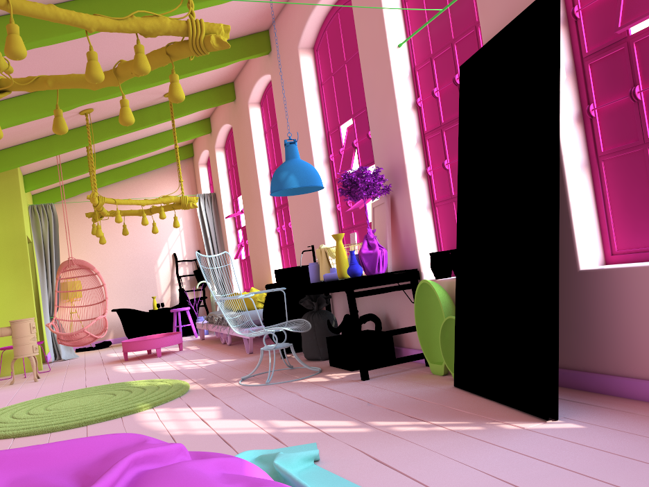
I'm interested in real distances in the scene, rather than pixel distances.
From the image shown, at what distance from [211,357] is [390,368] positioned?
133 inches

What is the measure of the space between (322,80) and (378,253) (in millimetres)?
2881

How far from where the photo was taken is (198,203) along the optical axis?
470 inches

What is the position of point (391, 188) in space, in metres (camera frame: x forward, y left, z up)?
(5.48, -0.60, 0.49)

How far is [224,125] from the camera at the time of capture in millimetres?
10958

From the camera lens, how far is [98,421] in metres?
4.63

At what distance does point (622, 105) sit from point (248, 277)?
8.64 m

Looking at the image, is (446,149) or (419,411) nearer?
(419,411)

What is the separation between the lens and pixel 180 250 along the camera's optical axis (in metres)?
13.6

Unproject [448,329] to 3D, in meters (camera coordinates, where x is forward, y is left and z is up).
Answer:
(4.44, -0.90, -0.62)

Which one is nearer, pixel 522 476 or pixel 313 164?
pixel 522 476

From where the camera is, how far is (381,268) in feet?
17.0

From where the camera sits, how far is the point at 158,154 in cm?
1340

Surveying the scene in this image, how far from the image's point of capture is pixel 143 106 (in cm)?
930

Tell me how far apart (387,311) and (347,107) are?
228 cm

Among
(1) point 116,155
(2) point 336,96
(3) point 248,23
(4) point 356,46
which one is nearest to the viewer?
(4) point 356,46

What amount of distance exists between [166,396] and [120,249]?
338 inches

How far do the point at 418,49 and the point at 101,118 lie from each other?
5.61 m

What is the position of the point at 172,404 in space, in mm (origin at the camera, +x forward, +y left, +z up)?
(4954, 1222, -1301)

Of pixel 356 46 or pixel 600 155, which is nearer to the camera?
pixel 600 155

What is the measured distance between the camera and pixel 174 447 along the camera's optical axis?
201 cm

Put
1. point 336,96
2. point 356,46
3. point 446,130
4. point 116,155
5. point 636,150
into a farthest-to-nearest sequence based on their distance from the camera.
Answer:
point 116,155 → point 336,96 → point 356,46 → point 446,130 → point 636,150

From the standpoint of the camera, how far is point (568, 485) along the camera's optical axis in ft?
7.33
